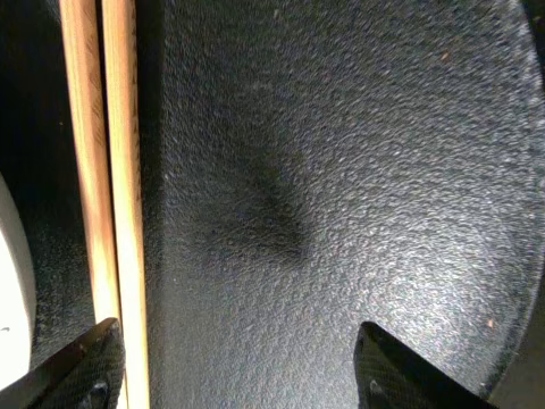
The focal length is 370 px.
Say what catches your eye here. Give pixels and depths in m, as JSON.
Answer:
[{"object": "chopsticks", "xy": [107, 170], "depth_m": 0.092}]

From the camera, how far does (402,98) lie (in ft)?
0.324

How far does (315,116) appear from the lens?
0.098 m

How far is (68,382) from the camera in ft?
0.205

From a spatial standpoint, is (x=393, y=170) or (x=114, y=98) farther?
(x=393, y=170)

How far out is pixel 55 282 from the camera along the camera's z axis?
0.106 m

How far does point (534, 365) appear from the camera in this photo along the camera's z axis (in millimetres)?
130

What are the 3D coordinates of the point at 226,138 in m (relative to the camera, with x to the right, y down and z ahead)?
(-0.012, -0.018, 0.098)

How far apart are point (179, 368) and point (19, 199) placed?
0.075 m

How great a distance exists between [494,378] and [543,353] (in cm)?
1.9

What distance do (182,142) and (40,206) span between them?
45 mm

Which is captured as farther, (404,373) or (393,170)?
(393,170)

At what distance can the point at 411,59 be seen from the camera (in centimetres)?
9.6

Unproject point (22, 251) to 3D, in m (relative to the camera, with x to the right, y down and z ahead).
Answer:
(-0.073, 0.014, 0.100)

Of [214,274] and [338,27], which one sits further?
[214,274]

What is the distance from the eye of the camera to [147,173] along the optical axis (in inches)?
3.88

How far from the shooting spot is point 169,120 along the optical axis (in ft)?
0.310

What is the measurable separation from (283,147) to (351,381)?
3.46 inches
